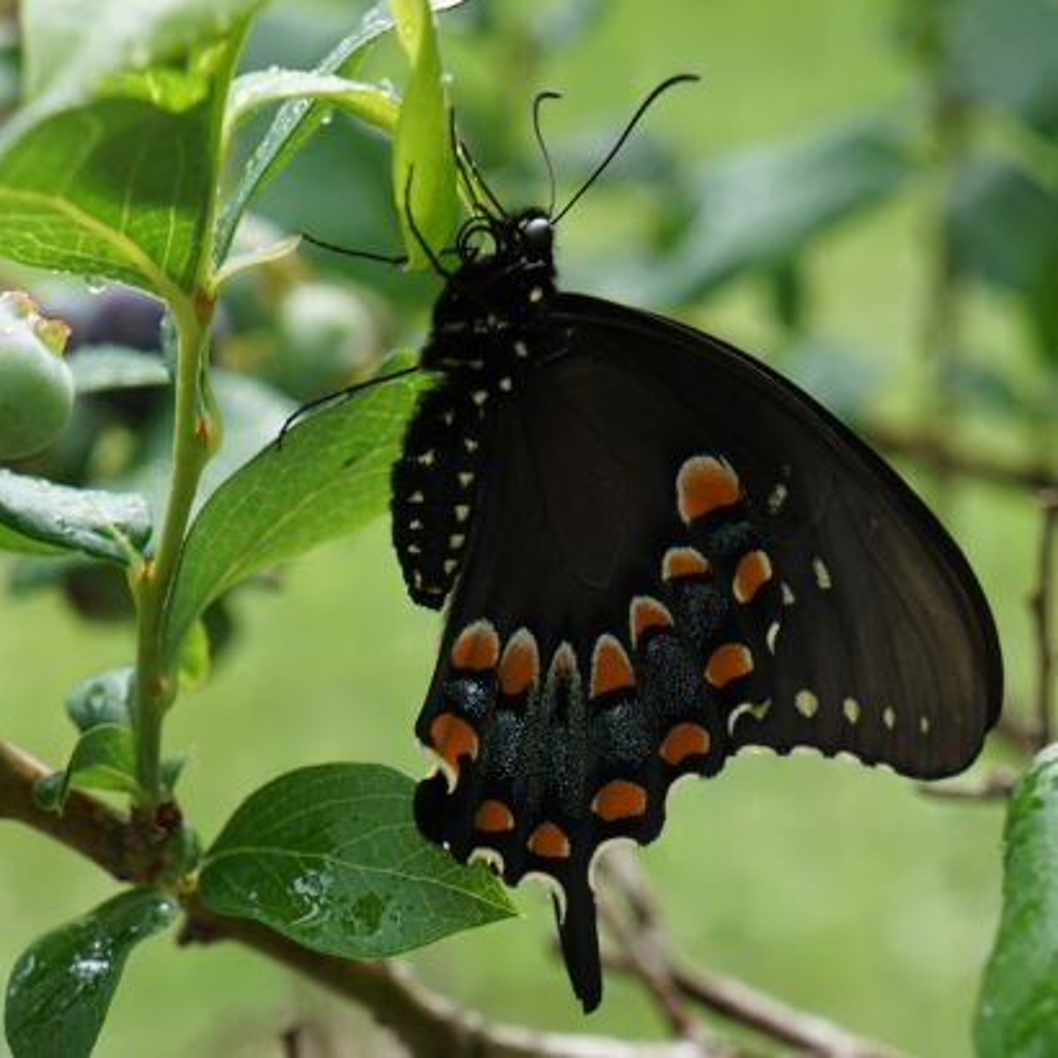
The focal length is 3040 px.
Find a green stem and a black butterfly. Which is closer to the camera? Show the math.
Green stem: at (184, 478), depth ≈ 24.0 cm
Black butterfly: at (648, 576), depth ≈ 28.6 cm
Compare the depths: 24.0 < 28.6
Answer: green stem
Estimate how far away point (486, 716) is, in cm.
27.7
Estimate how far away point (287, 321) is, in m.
0.382
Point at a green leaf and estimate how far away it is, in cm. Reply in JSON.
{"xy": [344, 865], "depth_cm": 24.3}
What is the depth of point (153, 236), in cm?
22.6
